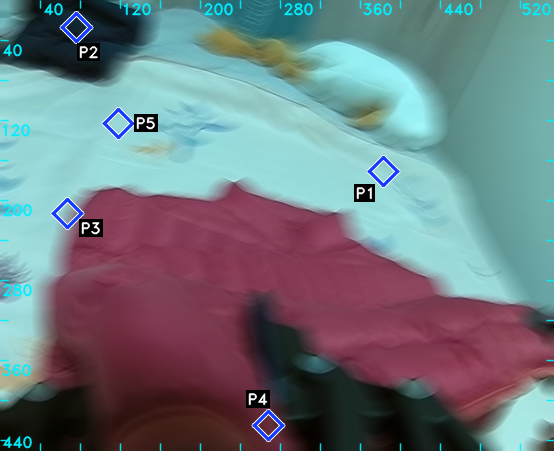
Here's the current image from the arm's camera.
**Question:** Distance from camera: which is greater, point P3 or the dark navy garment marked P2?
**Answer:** the dark navy garment marked P2

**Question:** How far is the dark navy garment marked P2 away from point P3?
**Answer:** approx. 43.9 cm

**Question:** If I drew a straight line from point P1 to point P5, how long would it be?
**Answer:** approx. 64.7 cm

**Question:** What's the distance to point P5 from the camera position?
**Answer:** approx. 46.0 cm

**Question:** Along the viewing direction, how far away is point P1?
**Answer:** approx. 82.8 cm

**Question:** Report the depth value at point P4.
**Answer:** approx. 6.4 cm

